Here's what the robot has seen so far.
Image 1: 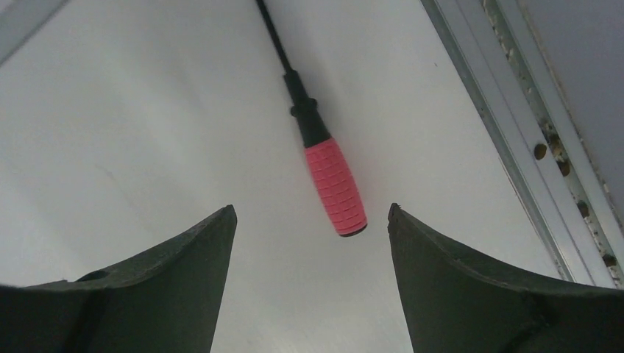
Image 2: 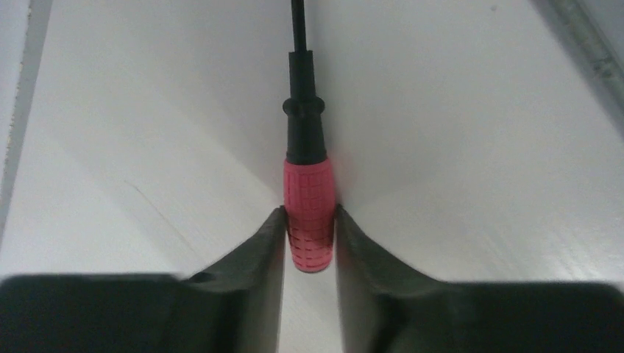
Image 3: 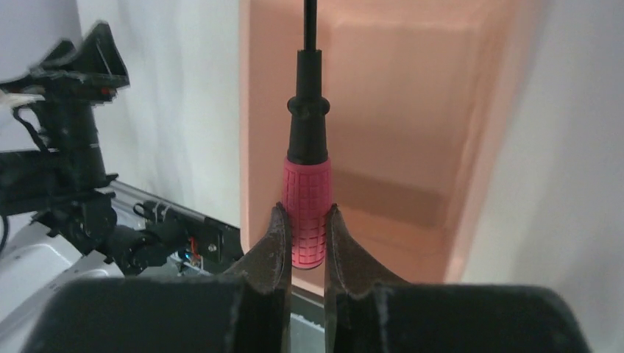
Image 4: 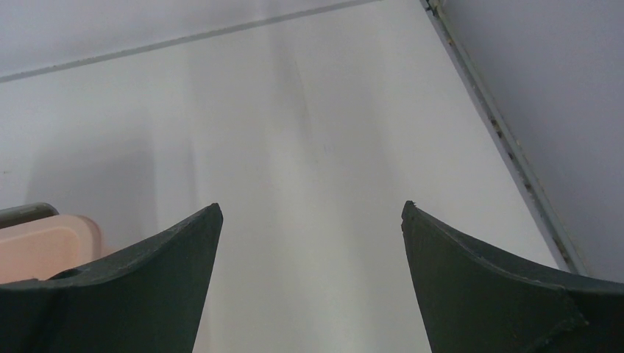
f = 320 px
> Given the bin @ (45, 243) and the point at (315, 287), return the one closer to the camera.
the bin @ (45, 243)
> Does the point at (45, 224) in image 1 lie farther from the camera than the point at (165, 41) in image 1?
yes
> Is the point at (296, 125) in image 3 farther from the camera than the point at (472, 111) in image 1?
no
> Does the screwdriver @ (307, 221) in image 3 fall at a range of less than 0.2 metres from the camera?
yes
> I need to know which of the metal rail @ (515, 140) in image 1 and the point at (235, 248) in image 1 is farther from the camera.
the point at (235, 248) in image 1
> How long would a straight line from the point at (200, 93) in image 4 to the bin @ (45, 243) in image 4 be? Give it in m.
0.284 metres
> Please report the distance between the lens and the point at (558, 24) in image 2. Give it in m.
0.091 metres
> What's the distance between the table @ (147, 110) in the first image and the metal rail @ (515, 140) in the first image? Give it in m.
0.230 metres
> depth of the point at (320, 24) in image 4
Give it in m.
0.506 metres
